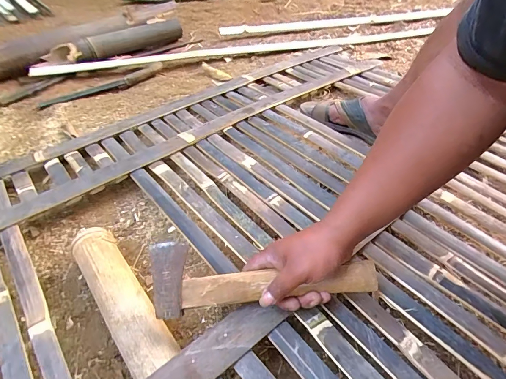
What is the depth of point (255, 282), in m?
0.39
